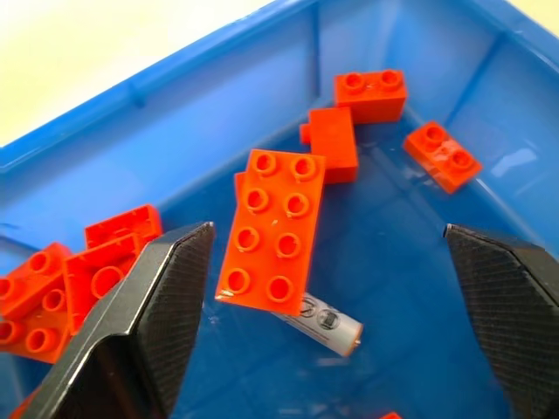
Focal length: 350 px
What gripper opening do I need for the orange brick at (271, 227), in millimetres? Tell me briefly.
Looks like 31mm.
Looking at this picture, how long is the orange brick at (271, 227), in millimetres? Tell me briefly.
Somewhere around 62mm.
